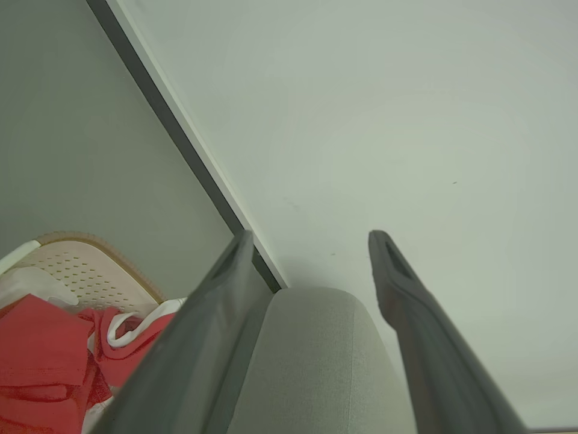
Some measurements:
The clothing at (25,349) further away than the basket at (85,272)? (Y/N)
N

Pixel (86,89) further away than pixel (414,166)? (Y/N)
N

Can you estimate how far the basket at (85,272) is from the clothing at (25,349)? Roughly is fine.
4 inches

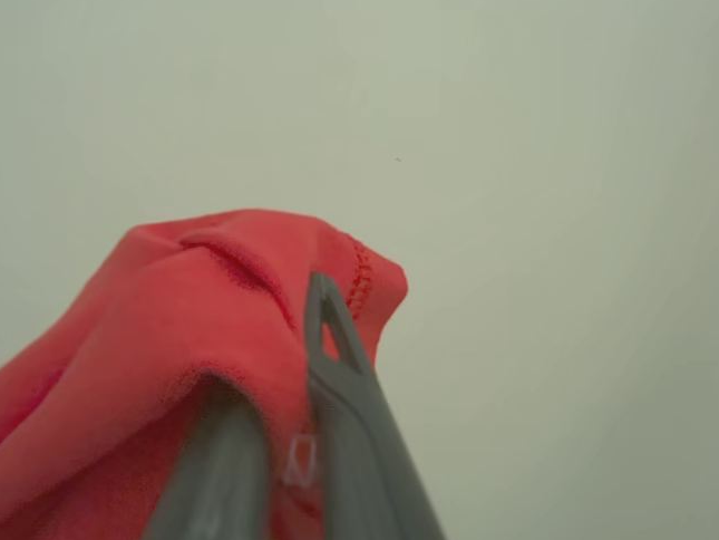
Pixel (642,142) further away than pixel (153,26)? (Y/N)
Y

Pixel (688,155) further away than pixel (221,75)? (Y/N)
Y

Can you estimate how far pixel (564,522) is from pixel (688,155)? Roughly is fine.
17 inches

